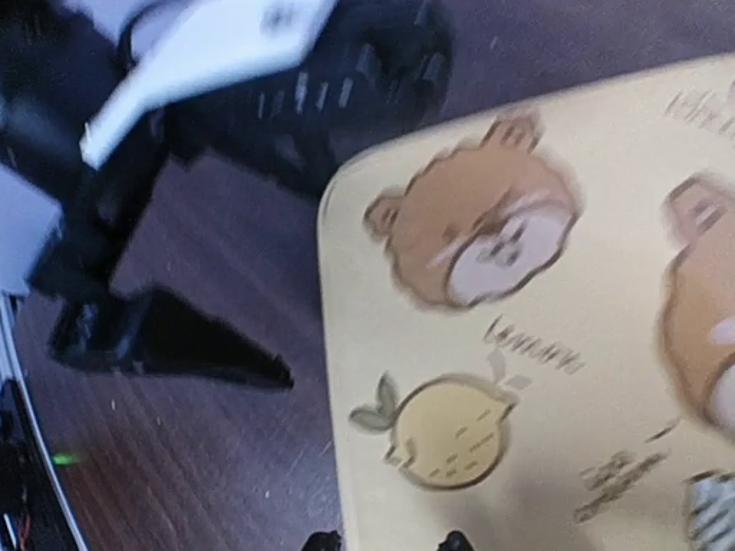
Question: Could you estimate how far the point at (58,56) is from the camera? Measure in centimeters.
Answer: 11.2

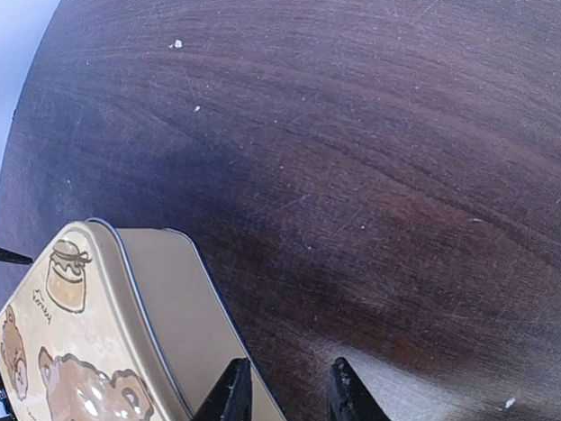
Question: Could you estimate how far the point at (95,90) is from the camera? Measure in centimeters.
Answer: 20.3

